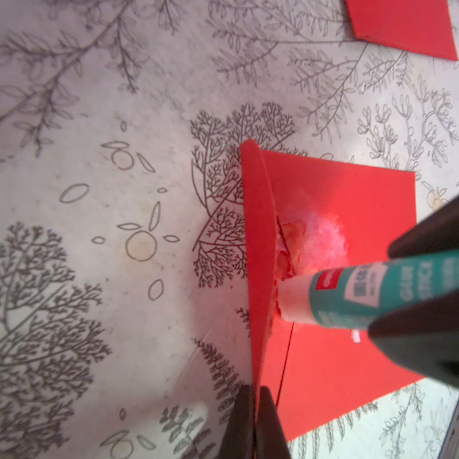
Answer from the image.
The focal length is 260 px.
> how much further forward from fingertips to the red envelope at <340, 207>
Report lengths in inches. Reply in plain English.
The approach depth from the fingertips to the red envelope at <340, 207> is about 2.0 in.
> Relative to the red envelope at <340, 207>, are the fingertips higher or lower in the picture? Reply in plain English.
The fingertips are lower in the picture.
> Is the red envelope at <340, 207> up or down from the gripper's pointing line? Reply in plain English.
To aim directly at the red envelope at <340, 207>, the end effector must shift, in its own frame, up.
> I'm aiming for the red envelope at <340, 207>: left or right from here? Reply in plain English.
Compared with the jaws, the red envelope at <340, 207> is off to the right.
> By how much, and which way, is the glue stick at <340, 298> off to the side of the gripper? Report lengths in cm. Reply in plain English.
The side-to-side move that centers the gripper on the glue stick at <340, 298> is 2.1 cm to the right.
